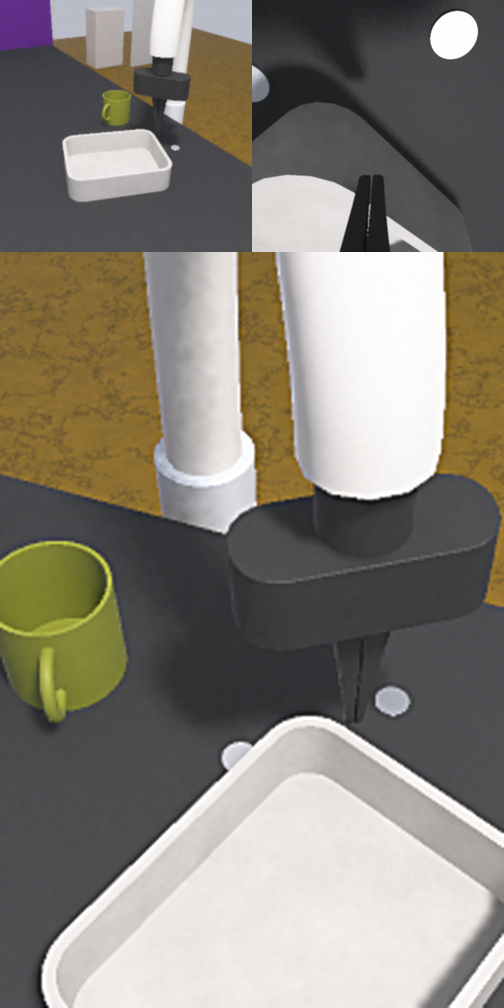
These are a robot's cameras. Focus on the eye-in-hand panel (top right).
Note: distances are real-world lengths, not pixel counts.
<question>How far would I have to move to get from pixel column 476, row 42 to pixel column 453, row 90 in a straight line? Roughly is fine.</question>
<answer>About 3 cm.</answer>
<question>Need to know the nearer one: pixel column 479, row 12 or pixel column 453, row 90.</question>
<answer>Pixel column 479, row 12.</answer>
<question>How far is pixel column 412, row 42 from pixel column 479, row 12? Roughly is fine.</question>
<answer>About 4 cm.</answer>
